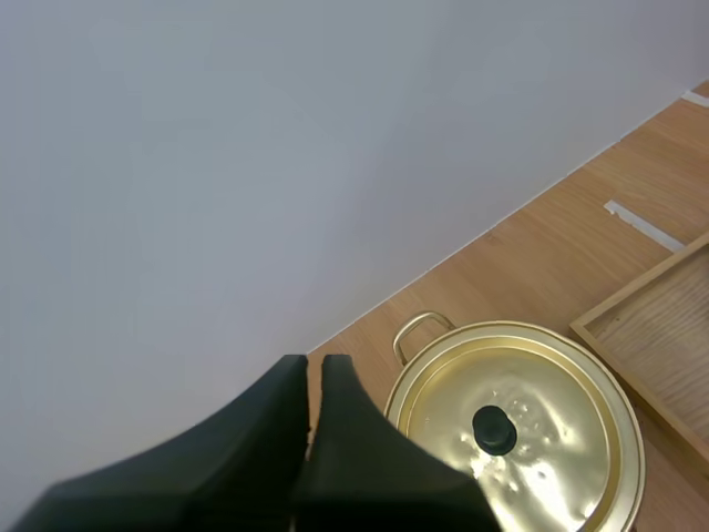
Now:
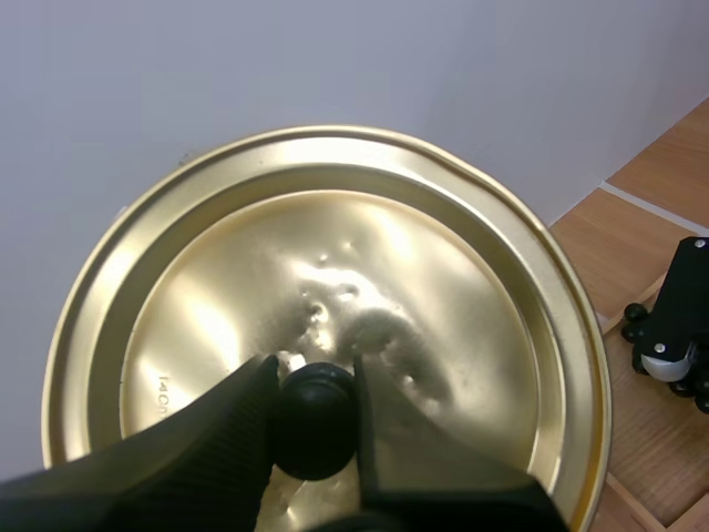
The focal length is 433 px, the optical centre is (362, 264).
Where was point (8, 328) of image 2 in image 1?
out of view
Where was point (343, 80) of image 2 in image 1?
out of view
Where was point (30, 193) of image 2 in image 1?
out of view
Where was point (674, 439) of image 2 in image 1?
out of view
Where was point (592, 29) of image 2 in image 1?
out of view
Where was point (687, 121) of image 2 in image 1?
out of view
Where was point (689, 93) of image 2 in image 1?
out of view
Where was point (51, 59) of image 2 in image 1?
out of view
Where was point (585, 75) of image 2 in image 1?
out of view
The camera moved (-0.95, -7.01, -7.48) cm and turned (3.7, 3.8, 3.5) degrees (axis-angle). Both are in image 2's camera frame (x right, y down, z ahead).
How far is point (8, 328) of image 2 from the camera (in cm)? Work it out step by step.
In image 1: out of view, so can't triangulate
Depth ≈ 28.8 cm
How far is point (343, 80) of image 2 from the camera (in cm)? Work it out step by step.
In image 1: out of view, so can't triangulate
Depth ≈ 31.8 cm
